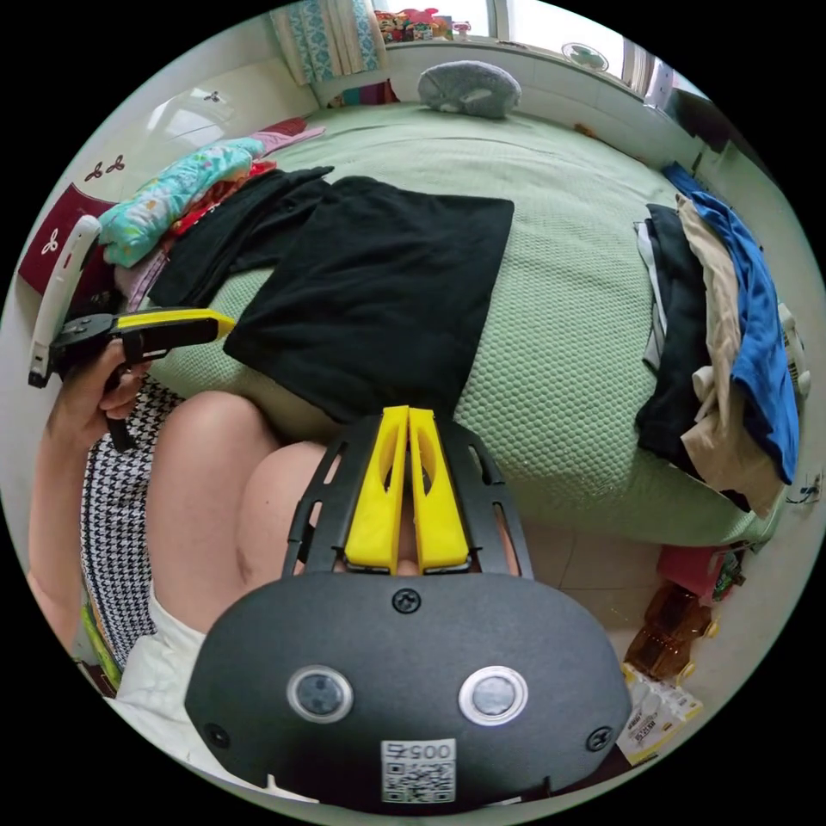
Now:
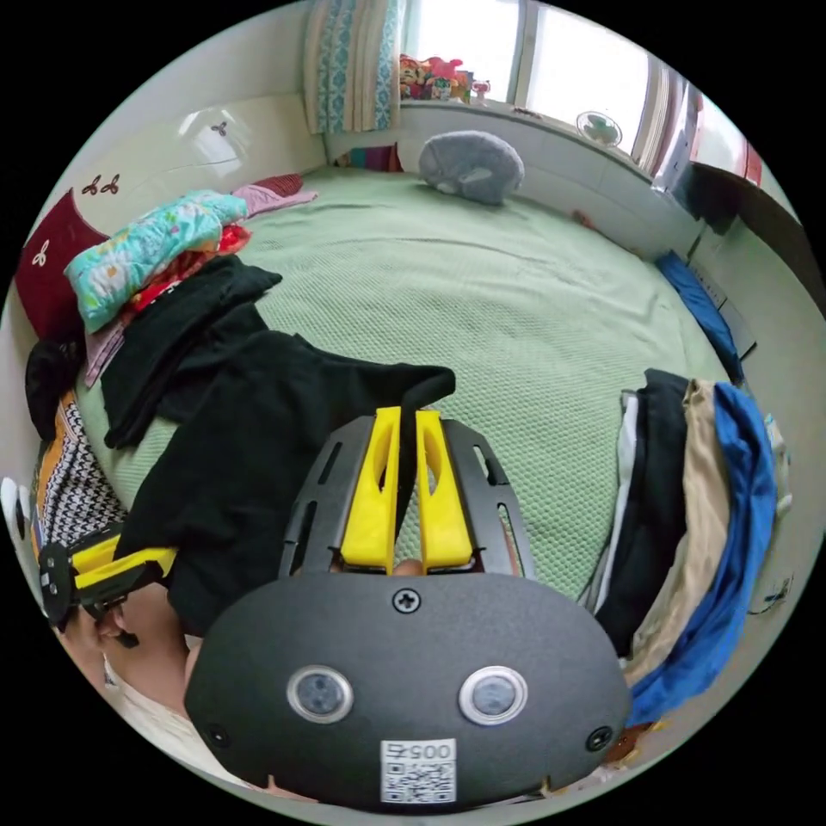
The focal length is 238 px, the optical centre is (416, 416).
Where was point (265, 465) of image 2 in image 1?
[365, 250]
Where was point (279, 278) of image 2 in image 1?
[332, 168]
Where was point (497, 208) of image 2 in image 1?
[501, 121]
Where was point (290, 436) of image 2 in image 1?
[384, 231]
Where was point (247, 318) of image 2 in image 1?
[316, 187]
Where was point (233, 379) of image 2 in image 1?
[320, 214]
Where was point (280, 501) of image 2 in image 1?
[384, 266]
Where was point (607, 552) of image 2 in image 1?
[655, 306]
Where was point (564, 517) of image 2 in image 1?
[612, 278]
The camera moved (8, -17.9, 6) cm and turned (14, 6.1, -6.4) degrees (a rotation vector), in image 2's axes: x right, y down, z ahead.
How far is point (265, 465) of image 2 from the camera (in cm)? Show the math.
Same point in image 1: (365, 250)
Lens distortion: too large to triangulate
Estimated depth ≈ 20.0 cm
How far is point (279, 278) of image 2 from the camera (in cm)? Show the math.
Same point in image 1: (332, 168)
Lens distortion: too large to triangulate
Estimated depth ≈ 32.2 cm
